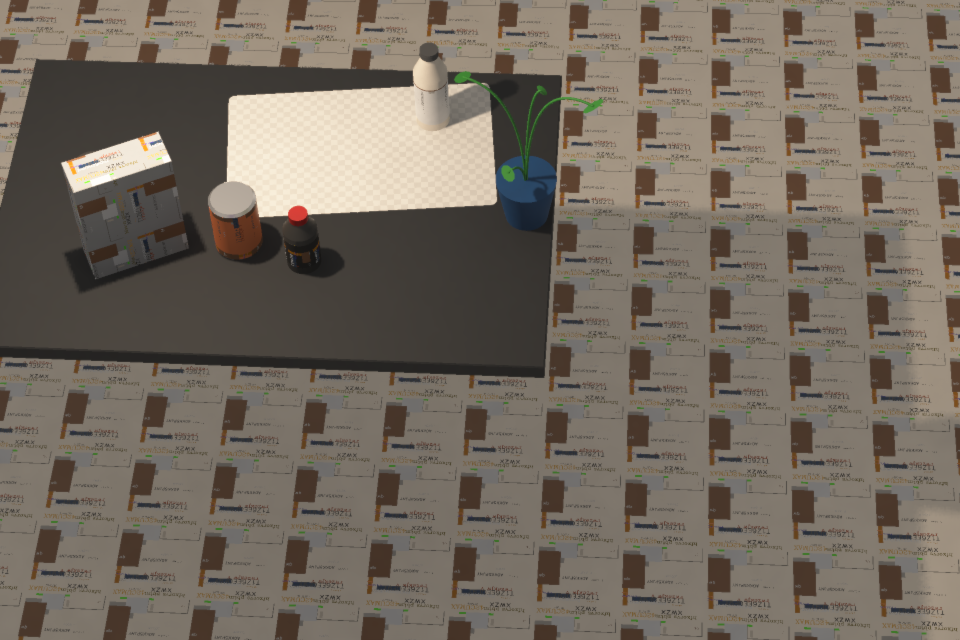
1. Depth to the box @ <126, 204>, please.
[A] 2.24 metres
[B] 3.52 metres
[B] 3.52 metres
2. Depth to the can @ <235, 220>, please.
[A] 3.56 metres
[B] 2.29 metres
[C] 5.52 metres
[A] 3.56 metres
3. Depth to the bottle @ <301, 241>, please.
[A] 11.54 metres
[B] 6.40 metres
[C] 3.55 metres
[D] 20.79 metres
[C] 3.55 metres
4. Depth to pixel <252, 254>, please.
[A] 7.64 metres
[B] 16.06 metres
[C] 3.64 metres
[C] 3.64 metres
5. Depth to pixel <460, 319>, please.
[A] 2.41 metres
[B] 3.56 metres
[B] 3.56 metres
